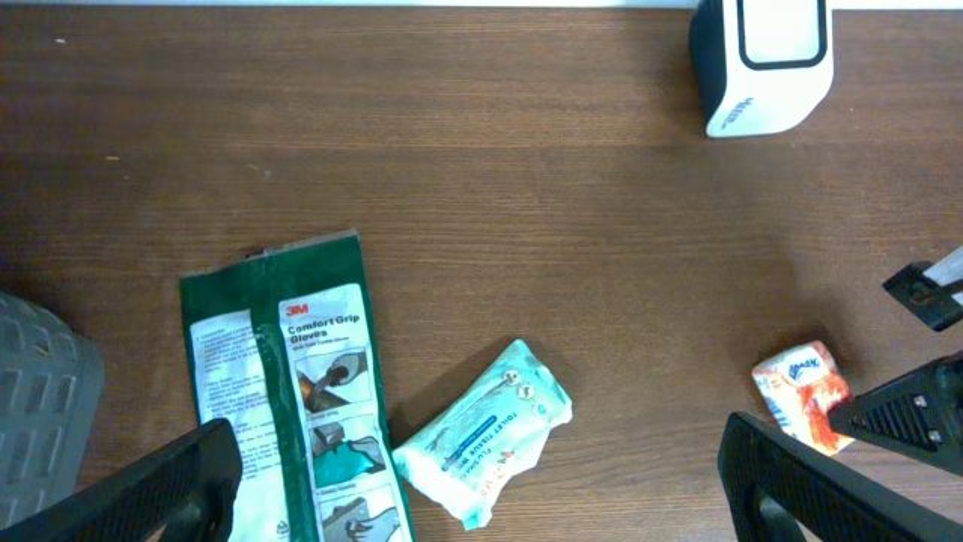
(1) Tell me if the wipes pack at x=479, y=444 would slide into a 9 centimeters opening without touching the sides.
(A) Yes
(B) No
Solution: (A) Yes
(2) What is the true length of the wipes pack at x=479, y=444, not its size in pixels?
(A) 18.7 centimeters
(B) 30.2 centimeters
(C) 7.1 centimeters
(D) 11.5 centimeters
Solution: (D) 11.5 centimeters
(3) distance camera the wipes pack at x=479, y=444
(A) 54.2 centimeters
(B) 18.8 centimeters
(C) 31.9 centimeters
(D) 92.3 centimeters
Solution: (C) 31.9 centimeters
